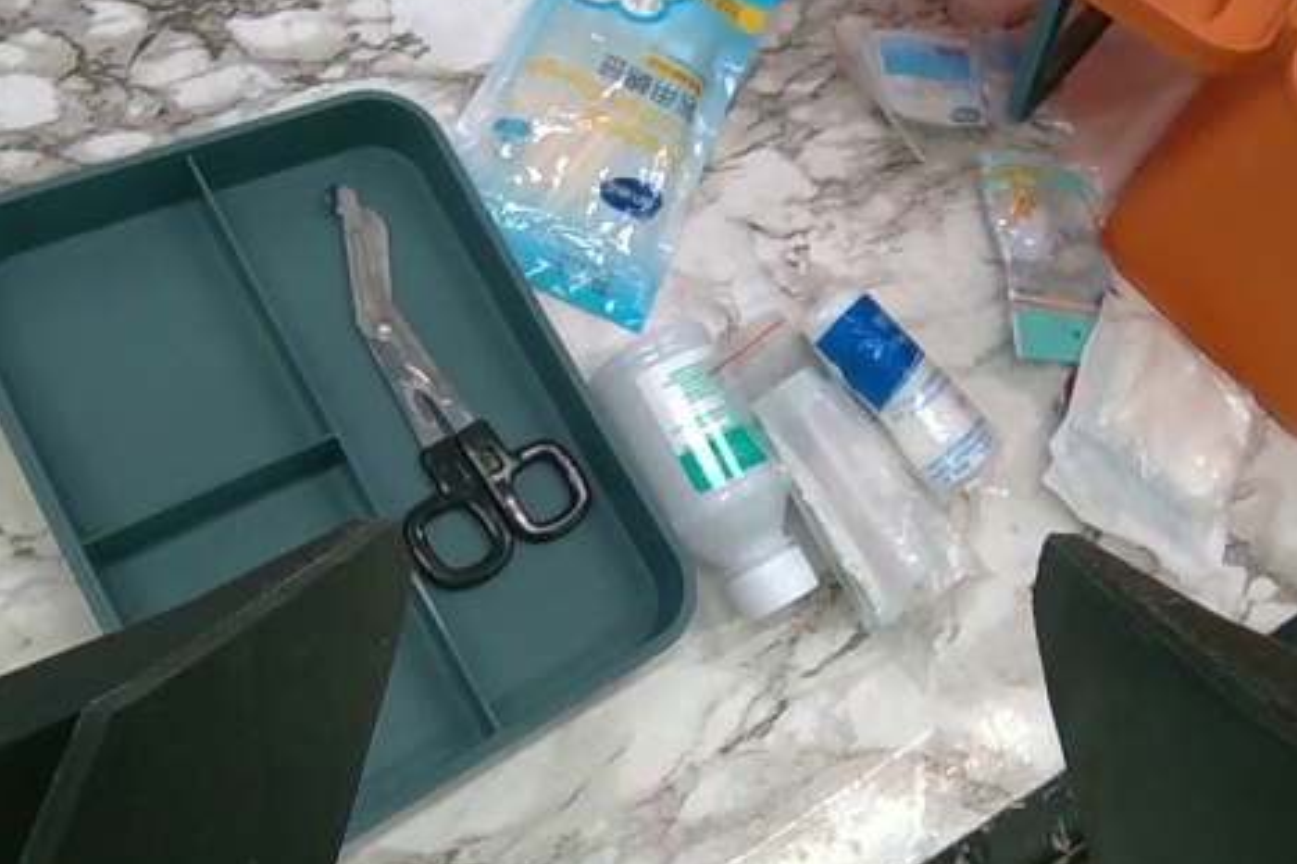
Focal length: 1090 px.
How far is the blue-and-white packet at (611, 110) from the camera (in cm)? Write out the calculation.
True size ≈ 8.7 cm
Edges: (499, 59), (709, 155)
Apparent size = √((709 − 499)² + (155 − 59)²) = 231 px
Depth = focal length × true size ÷ apparent size = 1090 × 8.7 ÷ 231 = 41.1 cm
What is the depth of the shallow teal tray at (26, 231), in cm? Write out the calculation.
True size ≈ 15.8 cm
Edges: (74, 574), (536, 307)
Apparent size = √((536 − 74)² + (574 − 307)²) = 534 px
Depth = focal length × true size ÷ apparent size = 1090 × 15.8 ÷ 534 = 32.3 cm
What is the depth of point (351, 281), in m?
0.372
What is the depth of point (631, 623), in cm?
36.7
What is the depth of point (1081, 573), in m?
0.127
